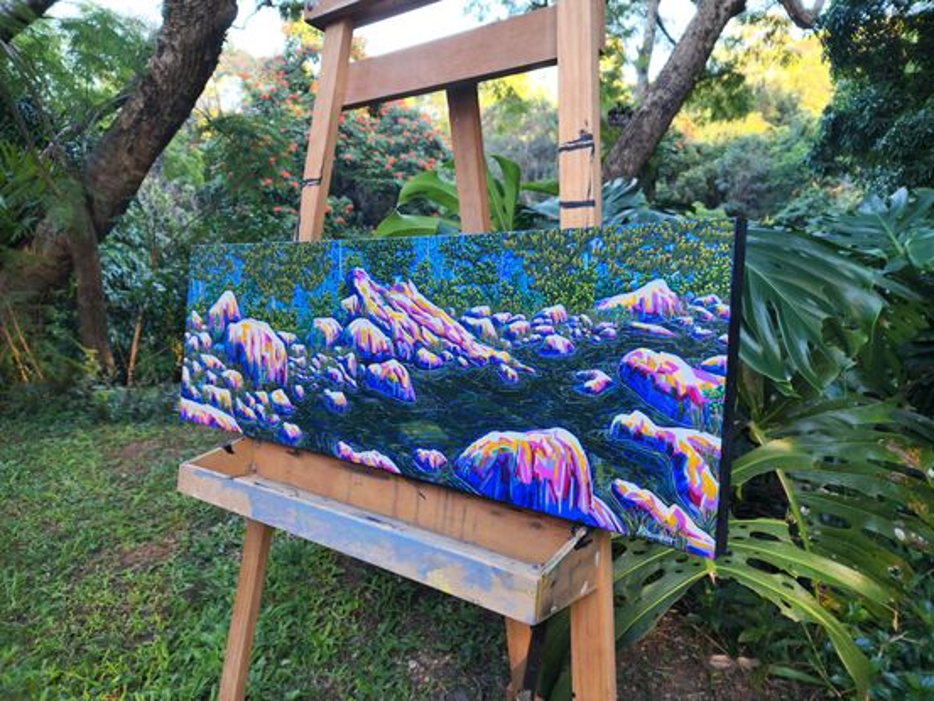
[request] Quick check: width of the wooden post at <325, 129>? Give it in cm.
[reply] The wooden post at <325, 129> has a width of 4.3 cm.
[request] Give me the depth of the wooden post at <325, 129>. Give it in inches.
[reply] The range from the camera to the wooden post at <325, 129> is 50.0 in.
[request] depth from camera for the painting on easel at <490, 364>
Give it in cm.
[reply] The painting on easel at <490, 364> is at a depth of 97.9 cm.
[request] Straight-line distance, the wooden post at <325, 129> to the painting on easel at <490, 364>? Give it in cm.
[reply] Between the wooden post at <325, 129> and the painting on easel at <490, 364>, the distance is 55.2 cm.
